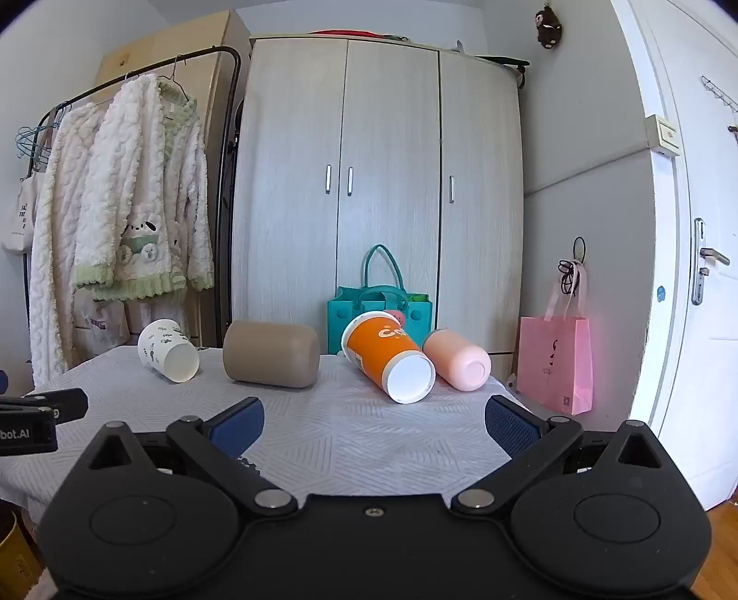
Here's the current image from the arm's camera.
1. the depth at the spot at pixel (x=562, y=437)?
7.6 centimetres
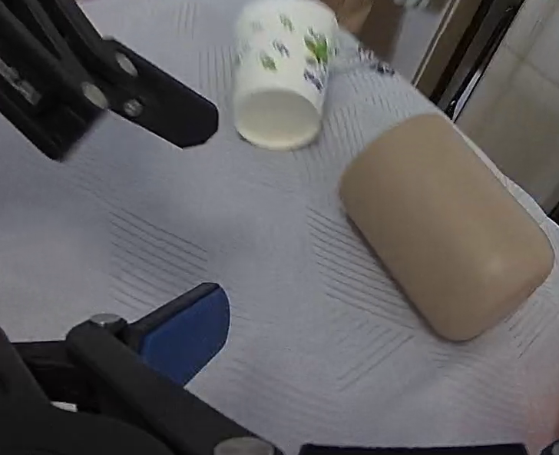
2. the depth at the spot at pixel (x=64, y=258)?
27.3 centimetres
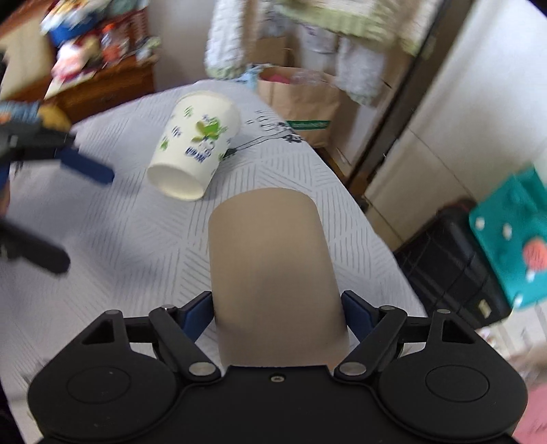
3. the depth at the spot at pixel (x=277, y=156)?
26.0 centimetres
